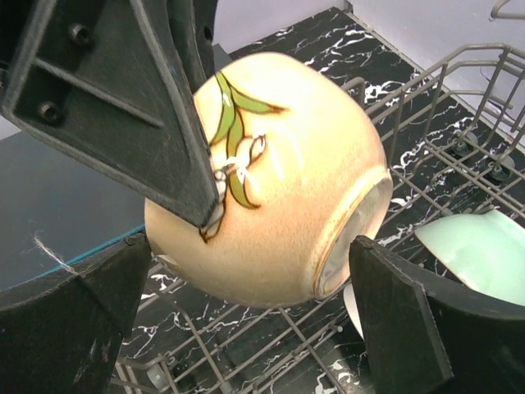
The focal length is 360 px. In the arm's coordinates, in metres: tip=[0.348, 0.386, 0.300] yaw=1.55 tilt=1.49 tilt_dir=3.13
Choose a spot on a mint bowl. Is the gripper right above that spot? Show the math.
Mint bowl: at (491, 255)
Where the gripper would land: (246, 242)
Error right in the image ≈ 0.169 m
Error up in the image ≈ 0.053 m (measured parallel to the ground, though from here the point appears below the landing spot)
Image right, in the arm's axes = (cos(yaw), sin(yaw)) = (cos(1.55), sin(1.55)) = (0.021, 1.000)
Image up, in the arm's axes = (-sin(yaw), cos(yaw)) = (-1.000, 0.021)
Move = error right * image right + error up * image up = 0.169 * (0.021, 1.000) + 0.053 * (-1.000, 0.021) = (-0.049, 0.170) m
Target = tip + move = (0.348, 0.386) + (-0.049, 0.170) = (0.299, 0.556) m
Distance to move = sqrt((-0.049)^2 + 0.170^2) = 0.177 m
Lined up (within 0.02 m)? 0.177 >= 0.02, so no
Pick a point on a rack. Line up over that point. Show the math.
Rack: at (442, 148)
Where the gripper would land: (246, 242)
Error right in the image ≈ 0.210 m
Error up in the image ≈ 0.246 m
Image right, in the arm's axes = (cos(yaw), sin(yaw)) = (cos(1.55), sin(1.55)) = (0.021, 1.000)
Image up, in the arm's axes = (-sin(yaw), cos(yaw)) = (-1.000, 0.021)
Move = error right * image right + error up * image up = 0.210 * (0.021, 1.000) + 0.246 * (-1.000, 0.021) = (-0.242, 0.215) m
Target = tip + move = (0.348, 0.386) + (-0.242, 0.215) = (0.106, 0.601) m
Distance to move = sqrt((-0.242)^2 + 0.215^2) = 0.324 m
Lined up before moving (within 0.02 m)? 0.324 >= 0.02, so no
